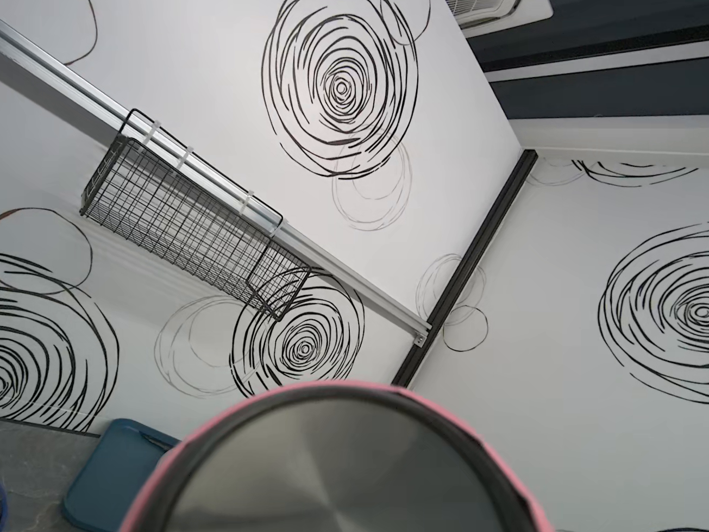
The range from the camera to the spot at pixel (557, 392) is 74.0 cm.
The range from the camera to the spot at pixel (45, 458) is 45.3 cm.
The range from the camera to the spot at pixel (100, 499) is 44.4 cm.
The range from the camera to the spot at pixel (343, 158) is 70.5 cm.
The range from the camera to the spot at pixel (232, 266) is 63.4 cm.
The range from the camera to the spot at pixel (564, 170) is 93.6 cm.
